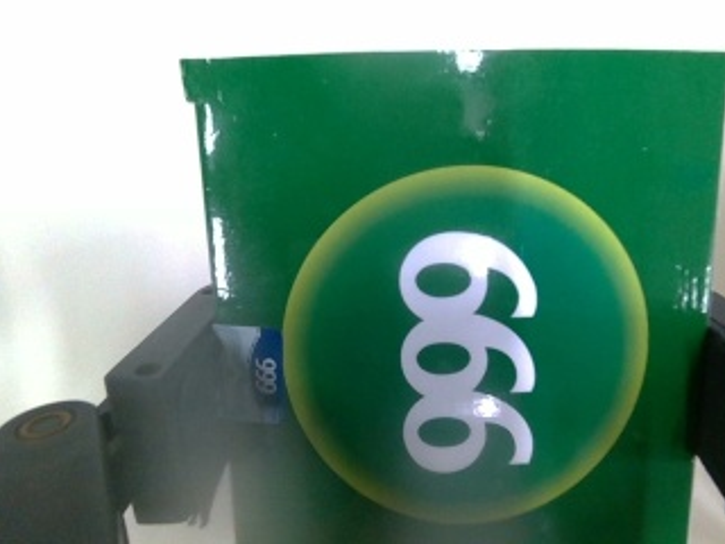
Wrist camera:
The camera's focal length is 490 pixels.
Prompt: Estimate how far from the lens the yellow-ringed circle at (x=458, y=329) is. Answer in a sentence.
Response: The yellow-ringed circle at (x=458, y=329) sits 7.3 centimeters from the camera.

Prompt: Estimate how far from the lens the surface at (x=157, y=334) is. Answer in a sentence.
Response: The surface at (x=157, y=334) sits 7.9 centimeters from the camera.

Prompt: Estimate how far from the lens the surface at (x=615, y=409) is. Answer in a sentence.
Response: The surface at (x=615, y=409) sits 7.3 centimeters from the camera.

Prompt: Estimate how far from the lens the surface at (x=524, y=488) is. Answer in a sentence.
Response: The surface at (x=524, y=488) sits 7.6 centimeters from the camera.

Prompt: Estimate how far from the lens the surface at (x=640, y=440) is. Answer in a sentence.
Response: The surface at (x=640, y=440) sits 7.5 centimeters from the camera.

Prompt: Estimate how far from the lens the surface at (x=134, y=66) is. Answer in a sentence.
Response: The surface at (x=134, y=66) sits 20.0 centimeters from the camera.

